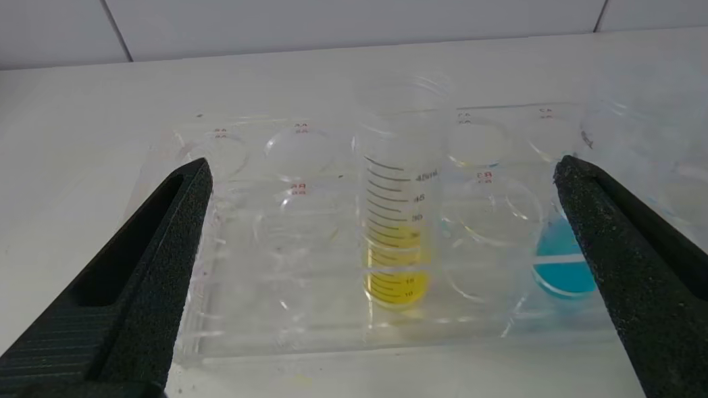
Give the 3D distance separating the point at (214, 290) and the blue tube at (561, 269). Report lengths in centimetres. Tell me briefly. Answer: The distance of the point at (214, 290) from the blue tube at (561, 269) is about 16.5 cm.
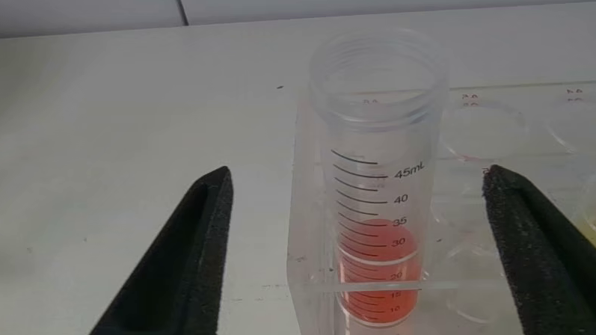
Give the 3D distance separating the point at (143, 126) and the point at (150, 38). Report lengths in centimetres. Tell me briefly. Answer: The distance of the point at (143, 126) from the point at (150, 38) is about 9.8 cm.
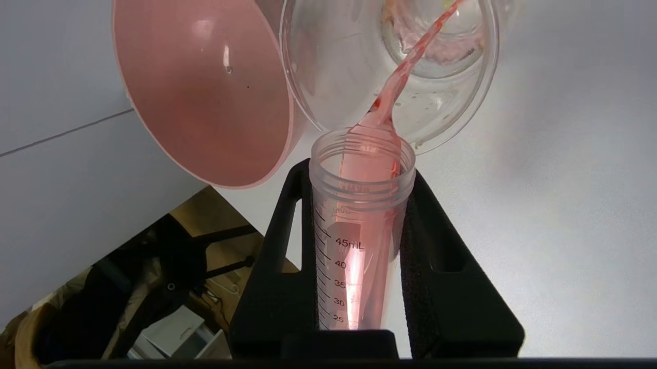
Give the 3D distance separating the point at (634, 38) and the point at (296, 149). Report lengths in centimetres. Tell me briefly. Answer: The distance of the point at (634, 38) from the point at (296, 149) is about 23.1 cm.
